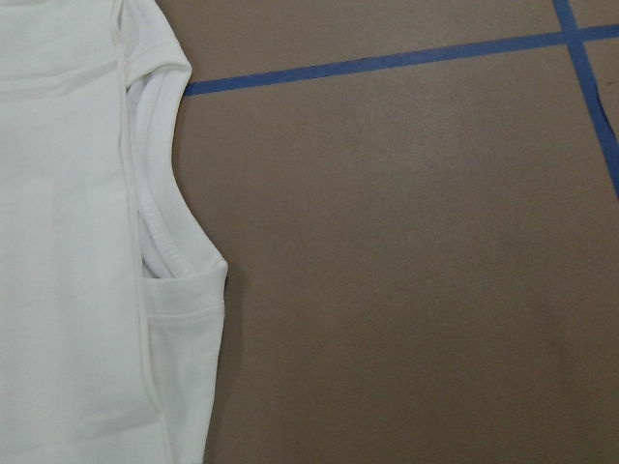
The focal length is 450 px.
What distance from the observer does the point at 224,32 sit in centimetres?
31.5

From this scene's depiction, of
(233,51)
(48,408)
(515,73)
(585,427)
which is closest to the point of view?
(585,427)

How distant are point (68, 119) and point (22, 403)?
0.579 feet

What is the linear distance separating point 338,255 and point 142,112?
16.2 centimetres

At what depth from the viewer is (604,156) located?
250 millimetres

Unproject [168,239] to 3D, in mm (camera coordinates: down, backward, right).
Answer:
(5, -261, -83)

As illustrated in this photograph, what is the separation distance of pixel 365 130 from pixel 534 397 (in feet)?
0.558

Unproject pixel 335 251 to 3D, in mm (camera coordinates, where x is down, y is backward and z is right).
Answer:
(12, -249, 14)

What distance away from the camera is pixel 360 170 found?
10.42 inches

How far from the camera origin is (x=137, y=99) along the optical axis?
297mm

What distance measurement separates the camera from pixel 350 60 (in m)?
0.293

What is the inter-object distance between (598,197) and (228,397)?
22.4 centimetres

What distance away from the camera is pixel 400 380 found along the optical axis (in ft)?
0.730

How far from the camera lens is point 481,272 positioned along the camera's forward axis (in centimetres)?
23.6

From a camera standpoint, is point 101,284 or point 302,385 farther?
point 101,284

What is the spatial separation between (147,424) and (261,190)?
0.457ft

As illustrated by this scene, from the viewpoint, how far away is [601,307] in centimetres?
22.3

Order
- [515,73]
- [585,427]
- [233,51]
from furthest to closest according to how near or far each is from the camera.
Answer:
1. [233,51]
2. [515,73]
3. [585,427]

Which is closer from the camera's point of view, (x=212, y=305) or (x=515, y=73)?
(x=212, y=305)

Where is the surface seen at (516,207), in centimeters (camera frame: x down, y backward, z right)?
(-1.3, -24.6, 11.4)

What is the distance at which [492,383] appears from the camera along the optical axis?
217 mm

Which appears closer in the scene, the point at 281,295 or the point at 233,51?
the point at 281,295

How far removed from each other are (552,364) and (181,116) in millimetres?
258
